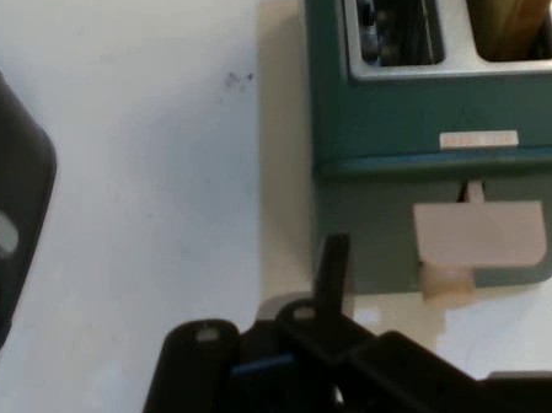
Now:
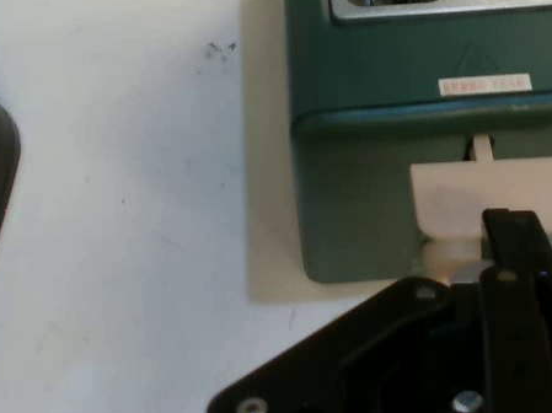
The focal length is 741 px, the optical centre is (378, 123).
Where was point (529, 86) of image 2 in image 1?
[516, 141]
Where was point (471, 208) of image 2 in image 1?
[464, 242]
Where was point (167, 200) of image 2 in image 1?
[190, 218]
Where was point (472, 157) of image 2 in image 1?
[466, 200]
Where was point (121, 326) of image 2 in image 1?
[147, 331]
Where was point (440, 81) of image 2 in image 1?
[441, 135]
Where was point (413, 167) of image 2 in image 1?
[416, 207]
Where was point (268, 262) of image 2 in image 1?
[280, 277]
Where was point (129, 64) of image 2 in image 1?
[156, 91]
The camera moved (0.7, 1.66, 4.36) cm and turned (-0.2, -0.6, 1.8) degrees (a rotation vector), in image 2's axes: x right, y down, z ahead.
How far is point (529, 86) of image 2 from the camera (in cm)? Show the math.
Same point in image 1: (516, 141)
Lens distortion: small
Corrected for the turn = (516, 141) rotated by (0.2, 0.6, -1.8) degrees = (524, 134)
Shift in y = 134 - 86 = 48 px
Pixels from centre = 134 - 123 = 11 px
Depth = (focal length * move down - pixels from centre * move ahead) / shift = (741 * 1.66 - 11 * 4.36) / 48 = (1230.06 - 47.96) / 48 = 1182.1 / 48 = 24.6 cm
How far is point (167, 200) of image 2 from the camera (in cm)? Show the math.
Same point in image 1: (190, 218)
Lens distortion: small
Corrected for the turn = (190, 218) rotated by (0.2, 0.6, -1.8) degrees = (201, 221)
Shift in x = 201 - 167 = 34 px
Pixels from centre = 201 - 378 = -177 px
Depth = (focal length * move right - pixels from centre * move ahead) / shift = (741 * 0.7 - (-177) * 4.36) / 34 = (518.7 - (-771.72)) / 34 = 1290.42 / 34 = 38.0 cm
